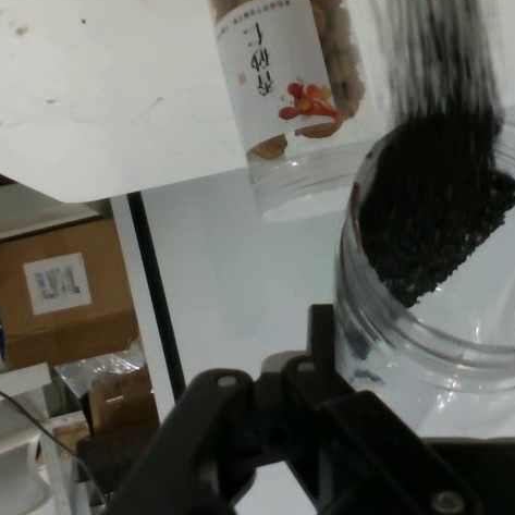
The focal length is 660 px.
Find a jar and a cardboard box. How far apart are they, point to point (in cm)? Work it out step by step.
Jar: at (291, 60), depth ≈ 27.8 cm
Cardboard box: at (59, 280), depth ≈ 123.3 cm
Difference across the image ≈ 50.7 cm
Depth difference = 123.3 - 27.8 = 95.5 cm
Total distance = √(difference across the image² + depth difference²) = √(50.7² + 95.5²) = 108.1 cm
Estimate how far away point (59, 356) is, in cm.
123.0
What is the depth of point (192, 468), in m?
0.11
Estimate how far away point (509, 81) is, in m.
0.63
